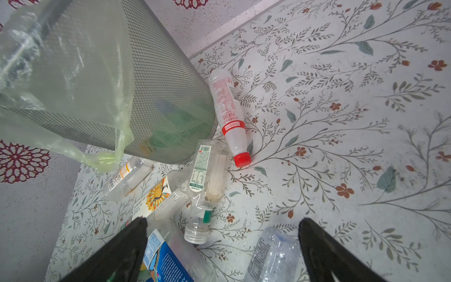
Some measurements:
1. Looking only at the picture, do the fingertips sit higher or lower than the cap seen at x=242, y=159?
lower
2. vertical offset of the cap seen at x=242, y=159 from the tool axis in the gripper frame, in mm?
down by 71 millimetres
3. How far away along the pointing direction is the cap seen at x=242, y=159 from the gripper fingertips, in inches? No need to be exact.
about 7 inches
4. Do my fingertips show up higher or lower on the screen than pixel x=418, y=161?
lower
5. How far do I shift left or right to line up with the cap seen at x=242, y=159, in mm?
right by 35 millimetres
